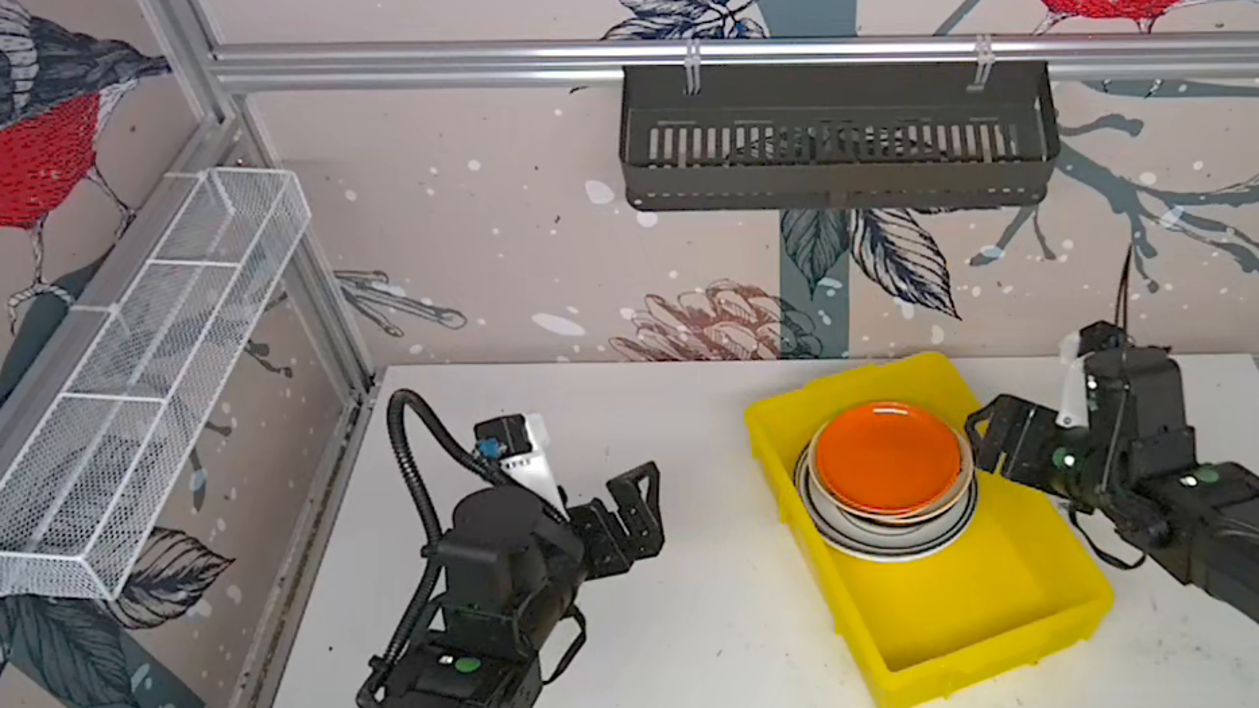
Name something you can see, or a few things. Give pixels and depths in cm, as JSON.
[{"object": "black hanging wire basket", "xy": [701, 138], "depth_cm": 96.9}]
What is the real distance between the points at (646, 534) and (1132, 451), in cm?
36.5
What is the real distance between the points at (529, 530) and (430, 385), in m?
0.697
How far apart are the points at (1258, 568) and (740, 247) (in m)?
0.735
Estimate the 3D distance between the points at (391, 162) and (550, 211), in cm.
17.5
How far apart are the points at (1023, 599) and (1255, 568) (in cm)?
44.7
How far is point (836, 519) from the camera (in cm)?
104.6
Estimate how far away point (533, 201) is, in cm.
110.6
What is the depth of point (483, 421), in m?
0.725
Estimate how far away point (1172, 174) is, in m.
1.106
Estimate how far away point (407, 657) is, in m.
0.645
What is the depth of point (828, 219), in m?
1.145
